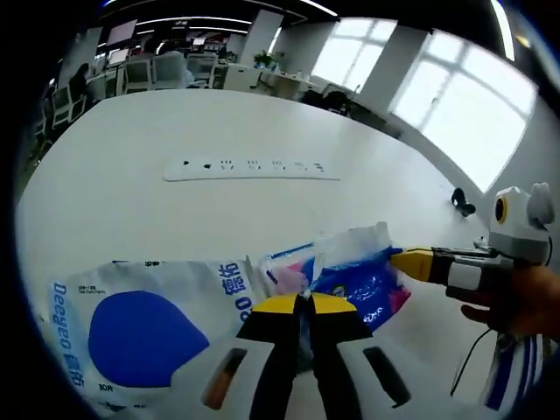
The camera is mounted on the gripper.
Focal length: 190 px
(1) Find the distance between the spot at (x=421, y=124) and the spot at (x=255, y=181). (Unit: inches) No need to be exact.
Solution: Approx. 101 in
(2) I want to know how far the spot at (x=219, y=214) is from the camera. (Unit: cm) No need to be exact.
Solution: Approx. 19 cm
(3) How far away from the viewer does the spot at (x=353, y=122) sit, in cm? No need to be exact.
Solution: Approx. 90 cm
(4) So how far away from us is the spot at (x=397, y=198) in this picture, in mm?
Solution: Approx. 390 mm
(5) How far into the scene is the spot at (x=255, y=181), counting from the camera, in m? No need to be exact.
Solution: Approx. 0.25 m
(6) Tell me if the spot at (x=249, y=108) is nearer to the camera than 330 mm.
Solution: No
